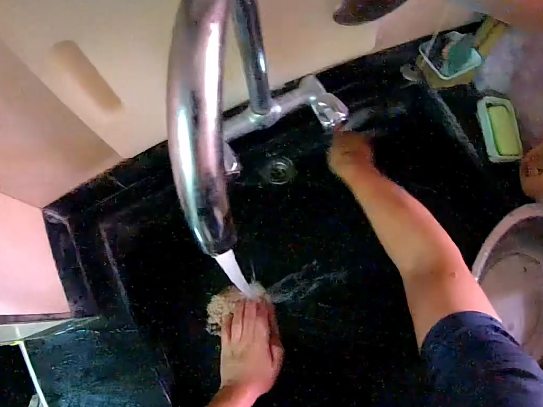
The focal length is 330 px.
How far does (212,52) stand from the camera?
12.1cm

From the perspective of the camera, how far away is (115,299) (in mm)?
477

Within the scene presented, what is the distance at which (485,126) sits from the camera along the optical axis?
49.4cm

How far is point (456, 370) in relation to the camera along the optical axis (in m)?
0.226

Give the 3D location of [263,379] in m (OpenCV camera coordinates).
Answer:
(-0.009, 0.274, 0.453)

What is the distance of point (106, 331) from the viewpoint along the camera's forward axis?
1.523ft

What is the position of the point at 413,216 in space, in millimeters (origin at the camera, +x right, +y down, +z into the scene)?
(179, 17, 382)

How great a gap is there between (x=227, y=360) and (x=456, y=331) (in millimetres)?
366

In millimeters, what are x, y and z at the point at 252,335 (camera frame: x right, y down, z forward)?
(-29, 213, 491)

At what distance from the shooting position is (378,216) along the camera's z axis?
425 mm

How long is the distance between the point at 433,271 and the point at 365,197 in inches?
6.77

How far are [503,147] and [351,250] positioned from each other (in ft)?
1.162

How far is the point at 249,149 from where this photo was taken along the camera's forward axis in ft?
2.175

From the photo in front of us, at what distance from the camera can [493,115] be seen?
49.1 cm

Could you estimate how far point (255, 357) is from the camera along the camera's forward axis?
1.545 feet
